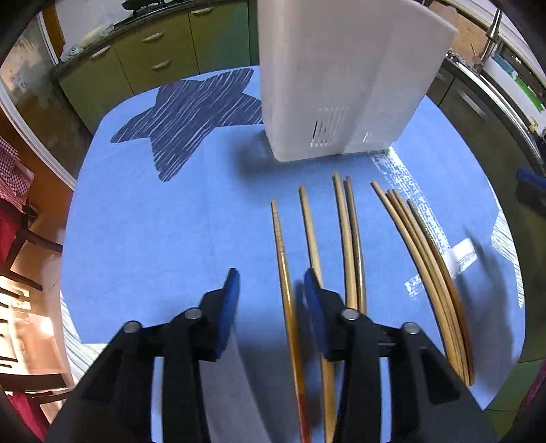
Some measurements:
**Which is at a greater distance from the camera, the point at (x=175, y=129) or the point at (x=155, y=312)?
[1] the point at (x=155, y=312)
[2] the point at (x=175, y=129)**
2

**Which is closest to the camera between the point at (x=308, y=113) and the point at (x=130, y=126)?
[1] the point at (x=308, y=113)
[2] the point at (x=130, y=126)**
1

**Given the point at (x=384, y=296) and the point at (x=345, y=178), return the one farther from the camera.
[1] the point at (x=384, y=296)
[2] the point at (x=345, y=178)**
2

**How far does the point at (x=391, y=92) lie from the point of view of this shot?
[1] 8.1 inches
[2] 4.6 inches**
2

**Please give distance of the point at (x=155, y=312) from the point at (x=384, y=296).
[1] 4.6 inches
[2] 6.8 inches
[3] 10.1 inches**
2

